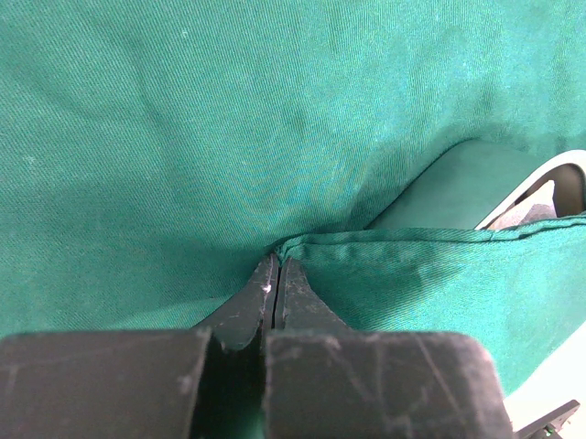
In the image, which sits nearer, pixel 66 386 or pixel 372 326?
pixel 66 386

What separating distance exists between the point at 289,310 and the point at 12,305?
0.088 metres

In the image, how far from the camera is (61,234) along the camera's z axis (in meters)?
0.107

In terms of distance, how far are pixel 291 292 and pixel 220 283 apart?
0.158 ft

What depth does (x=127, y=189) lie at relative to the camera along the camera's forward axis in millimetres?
108

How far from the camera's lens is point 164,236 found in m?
0.120

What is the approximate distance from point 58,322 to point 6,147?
5.8 centimetres

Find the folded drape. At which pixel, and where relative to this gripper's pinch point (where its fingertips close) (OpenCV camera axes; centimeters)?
[412, 265], offset (4.7, -0.2, -2.4)

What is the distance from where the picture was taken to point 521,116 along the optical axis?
171 millimetres

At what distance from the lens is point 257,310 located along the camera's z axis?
0.089 metres

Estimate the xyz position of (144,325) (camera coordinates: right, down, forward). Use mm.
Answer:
(-56, 37, 132)

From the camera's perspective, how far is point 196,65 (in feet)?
0.331

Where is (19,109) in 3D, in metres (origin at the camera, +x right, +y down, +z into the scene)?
(-0.070, -0.029, 0.089)

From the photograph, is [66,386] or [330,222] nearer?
[66,386]

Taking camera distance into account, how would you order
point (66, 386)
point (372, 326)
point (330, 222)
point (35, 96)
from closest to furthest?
1. point (66, 386)
2. point (35, 96)
3. point (372, 326)
4. point (330, 222)

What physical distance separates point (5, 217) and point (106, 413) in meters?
0.097

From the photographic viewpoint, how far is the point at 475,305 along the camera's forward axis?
0.431 ft

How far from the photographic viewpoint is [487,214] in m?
0.125
